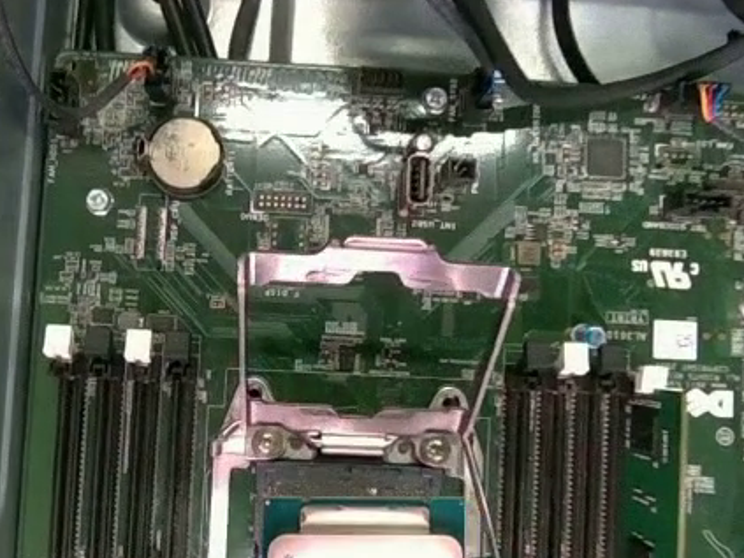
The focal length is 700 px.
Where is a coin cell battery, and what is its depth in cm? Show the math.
Position in the image: (182, 152)
Edge pixels: (156, 126), (216, 186)
Apparent span = sqrt((216 - 156)^2 + (186 - 126)^2) = 85 px
True span ≈ 2.3 cm
Depth = focal length * true span / apparent span = 700 * 2.3 / 85 = 18.9 cm
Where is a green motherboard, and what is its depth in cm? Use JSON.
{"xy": [607, 229], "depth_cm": 20.5}
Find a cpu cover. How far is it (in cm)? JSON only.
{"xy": [379, 256], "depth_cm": 14.4}
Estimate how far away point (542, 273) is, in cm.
20.3
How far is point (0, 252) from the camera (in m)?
0.18
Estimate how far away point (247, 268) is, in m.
0.15
